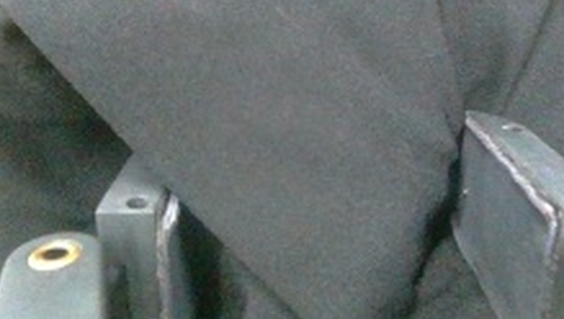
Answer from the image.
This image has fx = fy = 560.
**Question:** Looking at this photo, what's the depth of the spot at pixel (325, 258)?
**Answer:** 87 millimeters

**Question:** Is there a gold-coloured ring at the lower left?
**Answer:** Yes, there is.

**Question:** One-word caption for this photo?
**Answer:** Fabric

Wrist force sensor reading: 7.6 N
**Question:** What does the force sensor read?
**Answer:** 7.6 N

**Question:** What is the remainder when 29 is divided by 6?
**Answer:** The remainder is 5.

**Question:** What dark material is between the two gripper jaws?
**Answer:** Cloth

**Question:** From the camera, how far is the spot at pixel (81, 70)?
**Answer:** 77 millimeters

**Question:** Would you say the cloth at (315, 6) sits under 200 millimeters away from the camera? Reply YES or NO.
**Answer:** YES

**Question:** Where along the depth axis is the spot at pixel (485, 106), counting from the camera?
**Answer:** 105 millimeters

